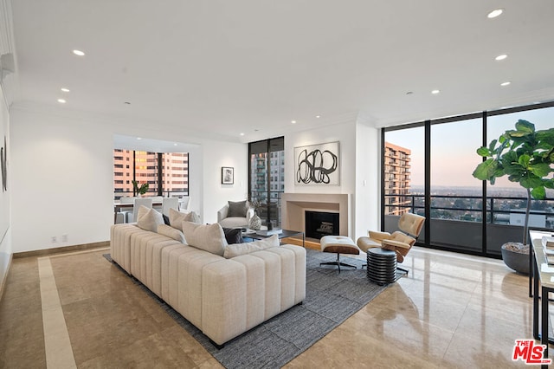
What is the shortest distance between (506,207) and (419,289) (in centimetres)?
278

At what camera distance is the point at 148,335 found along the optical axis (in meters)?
2.26

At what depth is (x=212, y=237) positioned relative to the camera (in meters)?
2.51

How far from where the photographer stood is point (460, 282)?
352 centimetres

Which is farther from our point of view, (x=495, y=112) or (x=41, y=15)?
(x=495, y=112)

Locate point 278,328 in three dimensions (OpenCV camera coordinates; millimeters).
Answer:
(12, 1295, 2357)

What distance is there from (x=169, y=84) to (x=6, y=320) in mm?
3206

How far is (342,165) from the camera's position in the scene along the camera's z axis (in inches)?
220

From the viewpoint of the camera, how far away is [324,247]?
3881mm

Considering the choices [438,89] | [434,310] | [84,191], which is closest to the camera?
[434,310]

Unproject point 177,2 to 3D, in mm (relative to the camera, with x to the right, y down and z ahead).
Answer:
(-784, -1441, 2074)

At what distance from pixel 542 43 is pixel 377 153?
347 cm

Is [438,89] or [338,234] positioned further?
[338,234]

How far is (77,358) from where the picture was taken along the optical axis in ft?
6.49

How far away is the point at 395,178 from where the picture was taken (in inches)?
235

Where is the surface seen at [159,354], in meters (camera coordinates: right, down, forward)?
(-0.90, 1.30, 2.01)

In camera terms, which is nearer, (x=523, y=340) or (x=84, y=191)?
(x=523, y=340)

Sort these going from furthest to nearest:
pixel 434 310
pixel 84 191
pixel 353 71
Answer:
pixel 84 191, pixel 353 71, pixel 434 310

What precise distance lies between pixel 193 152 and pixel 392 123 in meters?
6.12

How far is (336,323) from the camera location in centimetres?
246

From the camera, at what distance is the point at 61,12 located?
2.21 meters

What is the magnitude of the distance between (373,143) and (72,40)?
5.39m

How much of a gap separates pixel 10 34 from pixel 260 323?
11.6 ft
